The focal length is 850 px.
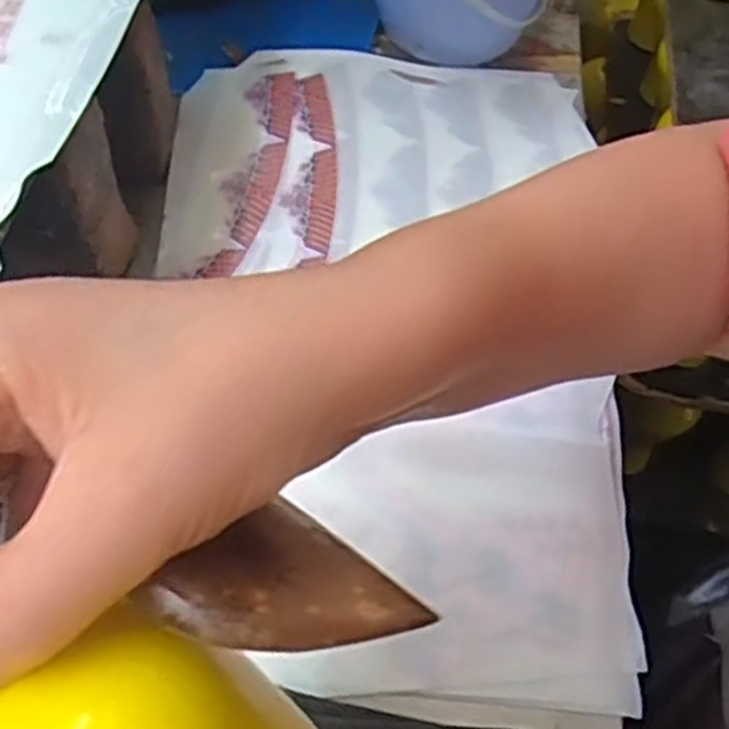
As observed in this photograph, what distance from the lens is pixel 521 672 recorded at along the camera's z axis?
1.289 ft

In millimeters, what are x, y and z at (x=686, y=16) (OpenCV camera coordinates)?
(311, -335, 776)

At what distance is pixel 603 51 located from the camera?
1212 millimetres

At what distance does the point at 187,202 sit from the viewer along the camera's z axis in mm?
529

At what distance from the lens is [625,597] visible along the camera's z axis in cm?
40.7

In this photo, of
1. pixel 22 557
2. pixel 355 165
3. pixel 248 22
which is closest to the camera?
pixel 22 557

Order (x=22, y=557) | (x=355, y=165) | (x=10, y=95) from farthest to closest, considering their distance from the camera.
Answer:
(x=355, y=165) > (x=10, y=95) > (x=22, y=557)

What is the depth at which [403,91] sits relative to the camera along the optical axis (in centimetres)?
57.1

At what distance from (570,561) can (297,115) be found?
0.33m

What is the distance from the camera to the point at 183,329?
0.620 ft

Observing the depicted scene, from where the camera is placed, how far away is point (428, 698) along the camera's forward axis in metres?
0.39

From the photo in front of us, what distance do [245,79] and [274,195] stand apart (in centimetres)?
10.3

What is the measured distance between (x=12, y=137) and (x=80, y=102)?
36 mm

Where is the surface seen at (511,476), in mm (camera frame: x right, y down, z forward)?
(73, 53, 430)

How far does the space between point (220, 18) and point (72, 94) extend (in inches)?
10.40

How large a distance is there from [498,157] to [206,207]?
0.645 ft

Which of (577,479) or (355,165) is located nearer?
(577,479)

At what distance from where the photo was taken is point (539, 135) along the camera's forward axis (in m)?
0.57

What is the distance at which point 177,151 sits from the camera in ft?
1.79

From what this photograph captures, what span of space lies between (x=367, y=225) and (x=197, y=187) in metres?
0.11

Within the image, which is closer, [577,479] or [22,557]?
[22,557]

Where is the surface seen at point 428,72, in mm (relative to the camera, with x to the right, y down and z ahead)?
(46, -210, 589)

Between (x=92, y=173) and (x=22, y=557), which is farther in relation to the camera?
(x=92, y=173)
